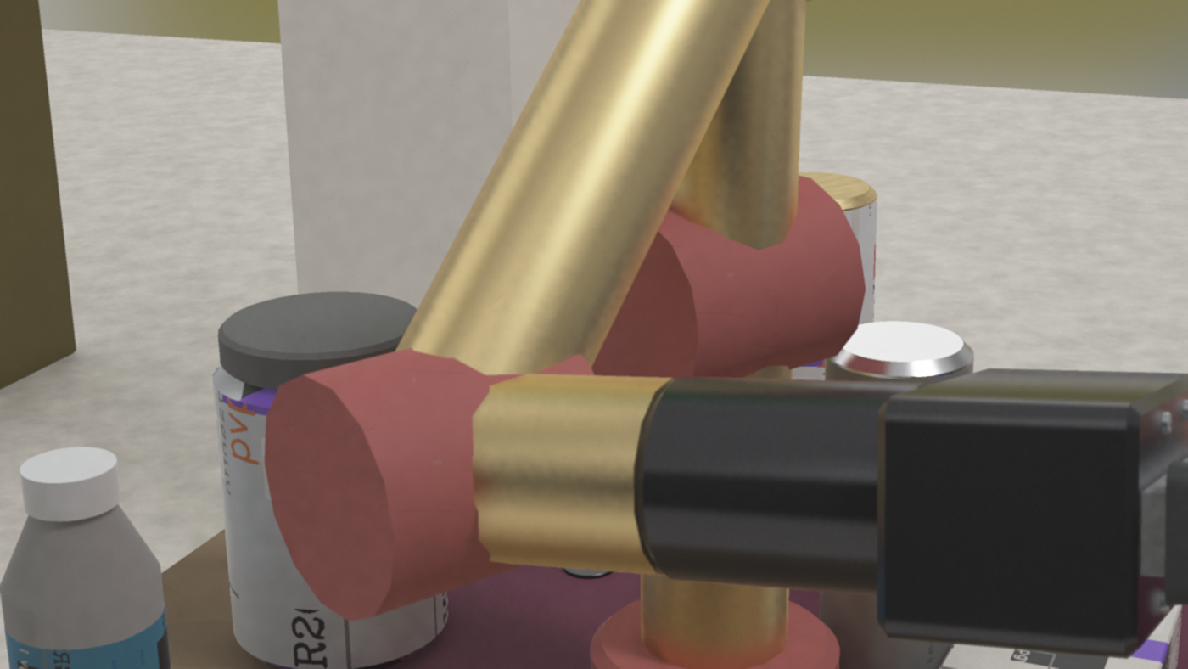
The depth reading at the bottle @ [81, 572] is 23.9 inches.
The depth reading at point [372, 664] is 29.2 inches.
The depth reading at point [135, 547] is 24.5 inches.
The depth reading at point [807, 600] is 31.6 inches.
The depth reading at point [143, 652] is 24.5 inches.
